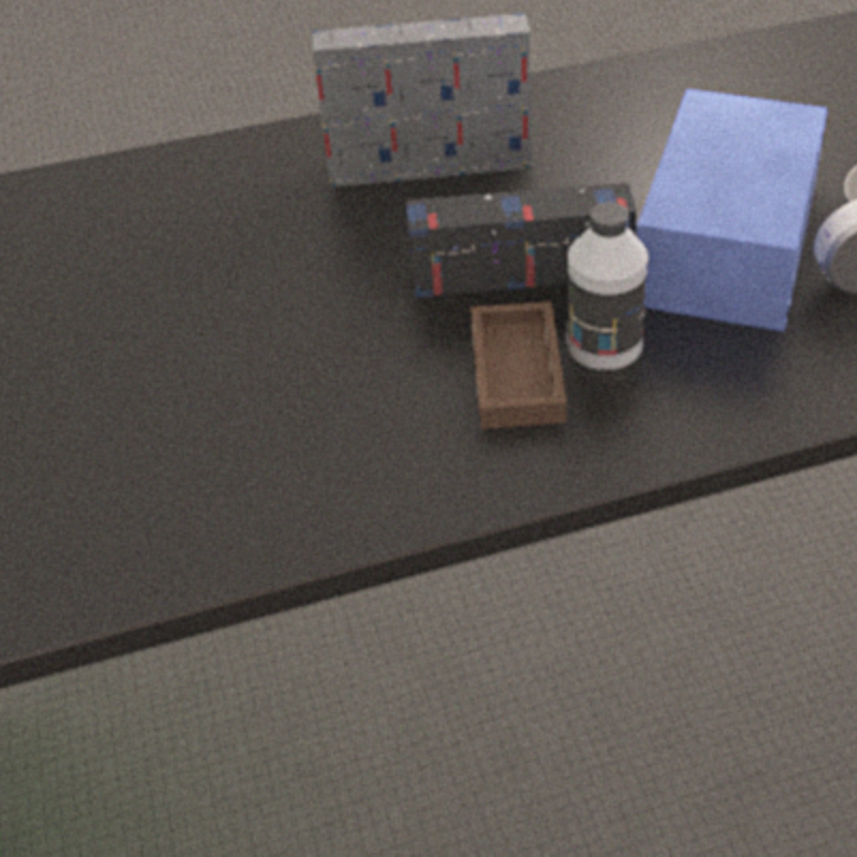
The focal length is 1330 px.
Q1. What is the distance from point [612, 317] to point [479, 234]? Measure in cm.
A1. 15.0

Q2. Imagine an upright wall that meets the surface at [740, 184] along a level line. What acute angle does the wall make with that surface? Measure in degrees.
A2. 90

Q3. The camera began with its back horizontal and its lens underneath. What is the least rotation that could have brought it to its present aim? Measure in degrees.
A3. 44

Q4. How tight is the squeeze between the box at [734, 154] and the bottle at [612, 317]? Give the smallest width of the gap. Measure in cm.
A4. 2.5

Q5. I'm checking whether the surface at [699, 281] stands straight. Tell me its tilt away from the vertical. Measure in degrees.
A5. 0

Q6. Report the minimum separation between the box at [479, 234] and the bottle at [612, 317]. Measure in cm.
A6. 5.0

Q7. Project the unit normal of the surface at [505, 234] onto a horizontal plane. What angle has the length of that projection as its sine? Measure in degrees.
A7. 89

